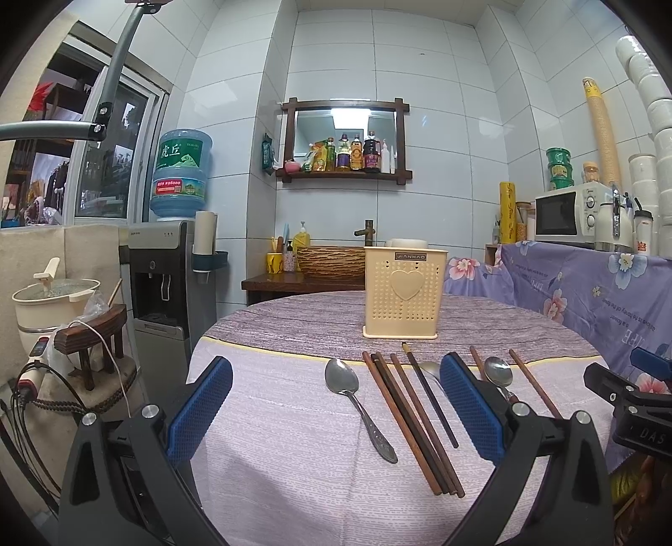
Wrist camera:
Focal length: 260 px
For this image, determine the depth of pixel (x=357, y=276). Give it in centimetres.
108.2 centimetres

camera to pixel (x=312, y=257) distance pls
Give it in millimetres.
1066 millimetres

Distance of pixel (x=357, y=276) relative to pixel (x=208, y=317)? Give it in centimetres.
69.0 centimetres

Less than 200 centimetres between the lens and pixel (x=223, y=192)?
Yes

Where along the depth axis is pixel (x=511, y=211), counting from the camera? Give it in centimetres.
113.8 centimetres

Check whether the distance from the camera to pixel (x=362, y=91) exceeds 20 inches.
Yes

